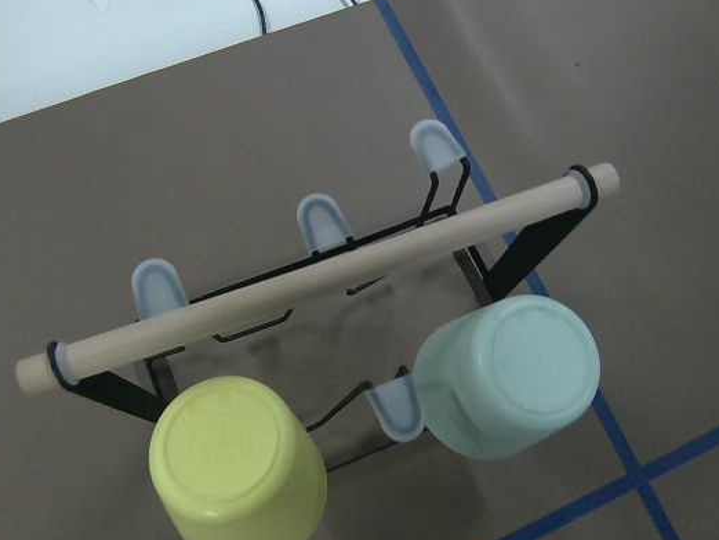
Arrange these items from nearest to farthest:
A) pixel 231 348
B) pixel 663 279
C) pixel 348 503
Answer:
pixel 348 503 < pixel 231 348 < pixel 663 279

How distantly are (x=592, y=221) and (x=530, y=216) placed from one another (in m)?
0.217

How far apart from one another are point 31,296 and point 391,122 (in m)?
0.280

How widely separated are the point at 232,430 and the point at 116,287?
0.730 ft

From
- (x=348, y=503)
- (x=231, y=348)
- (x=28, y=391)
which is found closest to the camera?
(x=28, y=391)

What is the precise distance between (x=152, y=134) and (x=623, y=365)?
1.210 feet

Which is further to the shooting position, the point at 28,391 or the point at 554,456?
the point at 554,456

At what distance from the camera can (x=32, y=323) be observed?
0.421m

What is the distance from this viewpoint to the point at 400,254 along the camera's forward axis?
10.20 inches

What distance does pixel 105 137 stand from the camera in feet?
1.535

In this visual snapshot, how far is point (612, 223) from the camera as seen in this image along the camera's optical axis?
46.6cm

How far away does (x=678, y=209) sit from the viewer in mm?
473

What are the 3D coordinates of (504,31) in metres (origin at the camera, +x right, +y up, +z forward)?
(0.115, 0.190, 0.517)

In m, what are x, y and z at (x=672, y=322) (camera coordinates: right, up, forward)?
(0.218, -0.036, 0.444)

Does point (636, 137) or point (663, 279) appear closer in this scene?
point (663, 279)

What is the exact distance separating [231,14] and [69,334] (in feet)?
1.187

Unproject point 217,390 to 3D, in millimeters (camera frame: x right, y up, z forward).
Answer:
(-57, -48, 255)

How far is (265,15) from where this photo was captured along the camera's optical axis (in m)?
0.629

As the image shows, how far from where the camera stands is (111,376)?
0.257m

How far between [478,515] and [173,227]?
0.914ft

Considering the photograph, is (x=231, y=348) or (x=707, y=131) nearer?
(x=231, y=348)

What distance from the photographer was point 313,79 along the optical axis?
49.3cm

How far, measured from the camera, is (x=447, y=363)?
29.3cm
